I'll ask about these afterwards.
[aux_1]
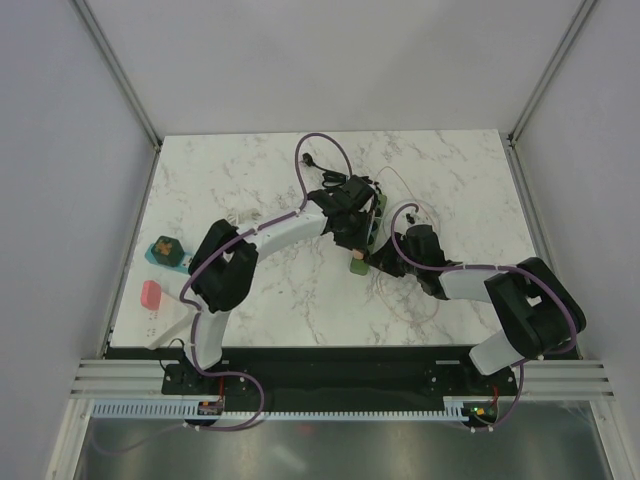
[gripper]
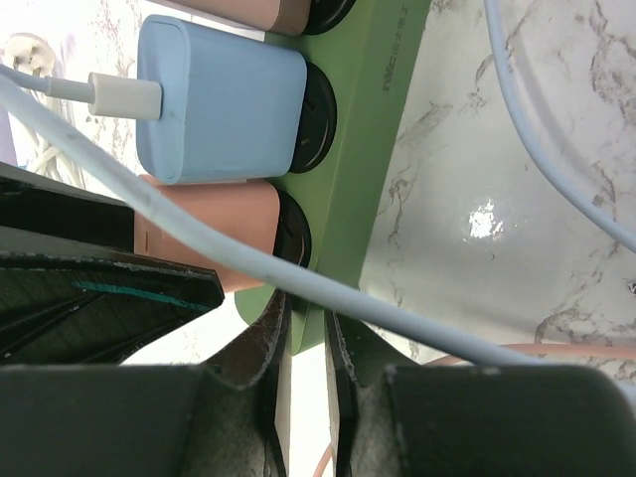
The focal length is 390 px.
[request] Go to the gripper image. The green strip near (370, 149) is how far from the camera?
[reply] 5.1 inches
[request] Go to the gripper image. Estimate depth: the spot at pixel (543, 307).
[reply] 4.6 inches
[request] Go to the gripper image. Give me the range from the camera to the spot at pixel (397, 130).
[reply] 5.3 inches
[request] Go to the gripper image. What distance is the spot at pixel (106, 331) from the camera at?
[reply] 4.3 inches
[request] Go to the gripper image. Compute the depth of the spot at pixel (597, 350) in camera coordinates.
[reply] 4.3 inches
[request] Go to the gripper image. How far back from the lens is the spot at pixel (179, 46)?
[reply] 3.7 inches
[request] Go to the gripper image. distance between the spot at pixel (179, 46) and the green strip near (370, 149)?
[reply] 2.5 inches
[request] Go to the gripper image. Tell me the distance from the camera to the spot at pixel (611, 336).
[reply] 4.1 inches
